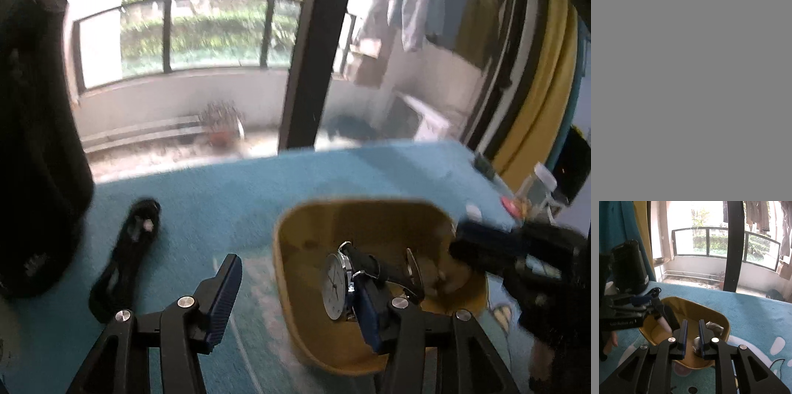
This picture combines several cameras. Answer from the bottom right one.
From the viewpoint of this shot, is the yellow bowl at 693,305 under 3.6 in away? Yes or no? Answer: no
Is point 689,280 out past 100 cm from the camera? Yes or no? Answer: yes
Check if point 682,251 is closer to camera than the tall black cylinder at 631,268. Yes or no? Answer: no
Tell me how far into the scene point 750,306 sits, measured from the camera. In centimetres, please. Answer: approx. 24.2 cm
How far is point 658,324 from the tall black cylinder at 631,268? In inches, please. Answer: approx. 8.8 in
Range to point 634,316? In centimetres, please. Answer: approx. 9.6 cm
